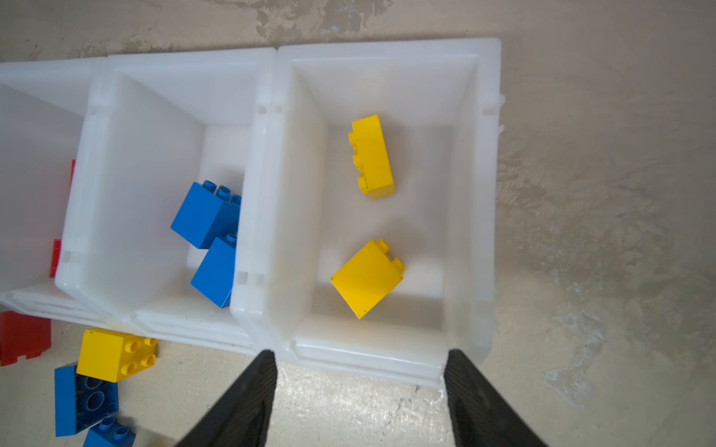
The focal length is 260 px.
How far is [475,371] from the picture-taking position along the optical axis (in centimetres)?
8.1

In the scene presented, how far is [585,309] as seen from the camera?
18.0cm

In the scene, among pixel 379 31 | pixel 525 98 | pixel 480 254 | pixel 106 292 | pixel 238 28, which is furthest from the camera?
pixel 238 28

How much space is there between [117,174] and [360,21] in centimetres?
21.8

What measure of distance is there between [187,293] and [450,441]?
9.15 inches

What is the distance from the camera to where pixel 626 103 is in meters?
0.186

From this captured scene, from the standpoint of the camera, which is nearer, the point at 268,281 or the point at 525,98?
the point at 268,281

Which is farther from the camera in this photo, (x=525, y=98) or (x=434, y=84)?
(x=525, y=98)

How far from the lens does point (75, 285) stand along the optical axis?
16.3 centimetres

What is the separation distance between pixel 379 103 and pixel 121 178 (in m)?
0.180

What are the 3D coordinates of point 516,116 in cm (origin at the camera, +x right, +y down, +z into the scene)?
(12.0, -7.7, 19.9)

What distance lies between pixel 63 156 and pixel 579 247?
433mm

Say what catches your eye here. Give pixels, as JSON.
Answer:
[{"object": "yellow bin", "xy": [467, 189]}]

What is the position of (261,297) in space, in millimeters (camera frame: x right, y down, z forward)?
(-50, 36, 140)

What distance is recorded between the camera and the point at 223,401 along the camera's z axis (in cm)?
7.1

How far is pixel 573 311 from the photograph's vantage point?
7.13 inches

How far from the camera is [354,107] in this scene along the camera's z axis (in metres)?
0.186

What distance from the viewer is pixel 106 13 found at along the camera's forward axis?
288 millimetres
